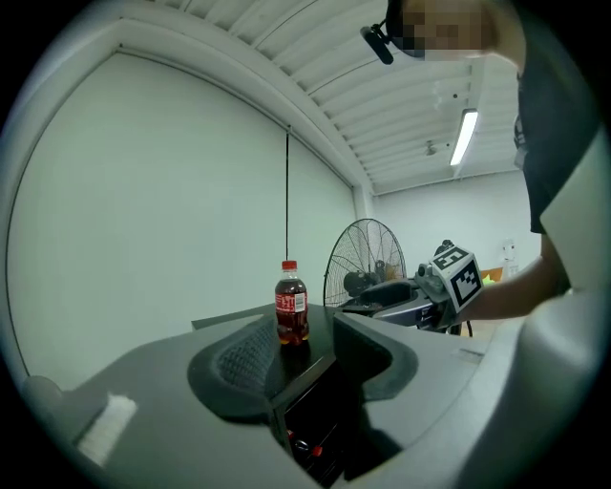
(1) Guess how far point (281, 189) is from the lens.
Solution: approx. 1.148m
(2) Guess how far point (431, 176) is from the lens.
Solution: approx. 2.526m
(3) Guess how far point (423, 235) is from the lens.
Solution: approx. 2.724m
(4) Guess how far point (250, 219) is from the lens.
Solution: approx. 0.891m
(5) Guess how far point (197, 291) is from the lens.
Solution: approx. 0.583m
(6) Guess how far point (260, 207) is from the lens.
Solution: approx. 0.959m
